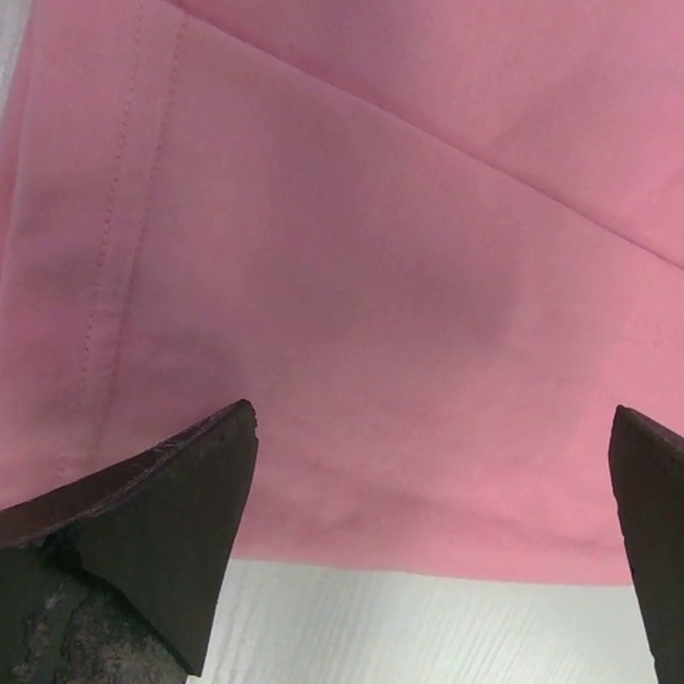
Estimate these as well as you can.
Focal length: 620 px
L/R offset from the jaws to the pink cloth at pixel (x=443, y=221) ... 0.3 cm to the right.
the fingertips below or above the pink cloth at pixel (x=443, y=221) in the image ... Below.
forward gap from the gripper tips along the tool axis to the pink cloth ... 4.7 cm.
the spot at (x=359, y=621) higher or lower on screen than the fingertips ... Lower.
